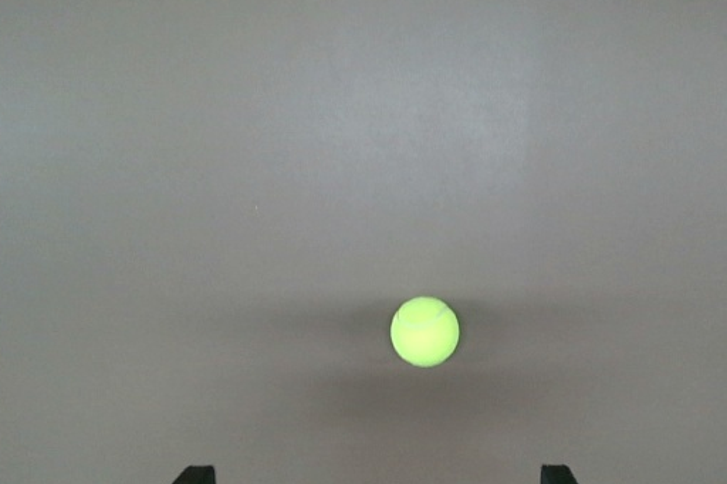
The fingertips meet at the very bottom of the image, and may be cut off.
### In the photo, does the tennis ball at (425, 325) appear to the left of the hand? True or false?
false

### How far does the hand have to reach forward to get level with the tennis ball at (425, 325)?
33.1 centimetres forward.

